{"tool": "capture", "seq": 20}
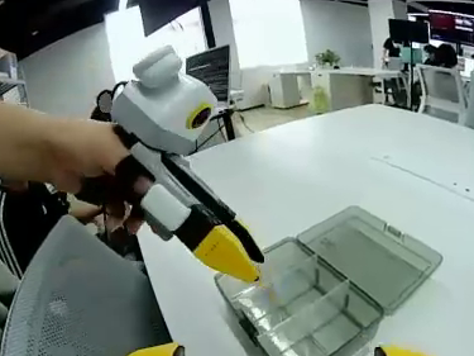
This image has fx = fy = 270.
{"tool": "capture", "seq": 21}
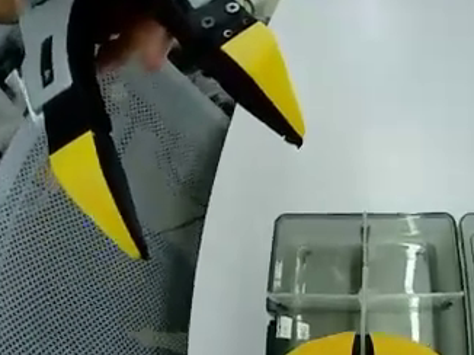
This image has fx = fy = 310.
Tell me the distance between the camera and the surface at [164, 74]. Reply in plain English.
About 0.284m.
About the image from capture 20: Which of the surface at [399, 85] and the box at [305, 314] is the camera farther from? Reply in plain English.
That would be the surface at [399, 85].
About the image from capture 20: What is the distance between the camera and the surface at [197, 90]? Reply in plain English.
It's about 0.197m away.
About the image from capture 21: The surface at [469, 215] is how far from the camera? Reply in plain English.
The surface at [469, 215] sits about 0.151m away.
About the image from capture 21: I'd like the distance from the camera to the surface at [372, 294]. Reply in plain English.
I'd estimate 0.181m.
